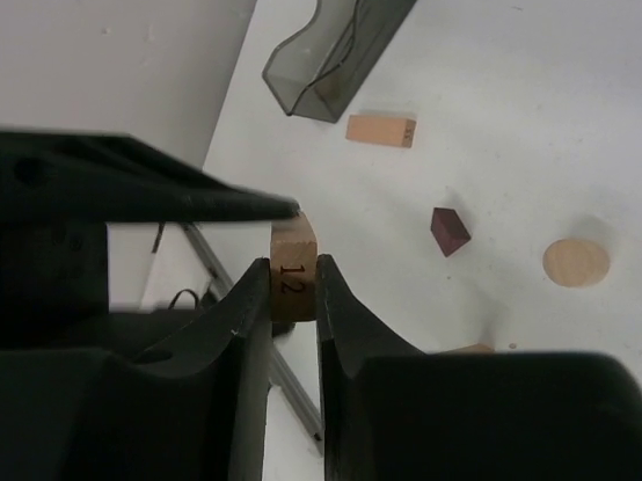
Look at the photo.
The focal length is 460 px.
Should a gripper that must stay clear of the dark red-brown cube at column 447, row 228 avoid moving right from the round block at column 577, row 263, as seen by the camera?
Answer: no
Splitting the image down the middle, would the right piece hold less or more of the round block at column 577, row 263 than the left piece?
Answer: more
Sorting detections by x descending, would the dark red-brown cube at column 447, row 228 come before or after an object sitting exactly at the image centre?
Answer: before
